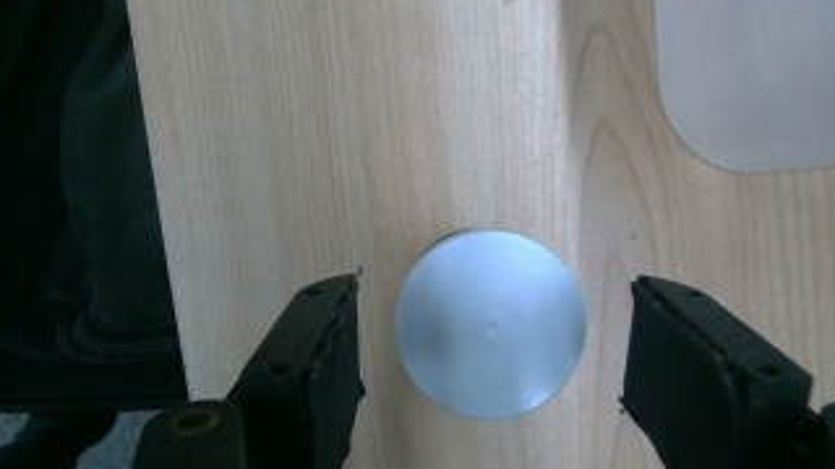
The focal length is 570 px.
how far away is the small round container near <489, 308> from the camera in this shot 4.5 in
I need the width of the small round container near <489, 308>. 1.4 in
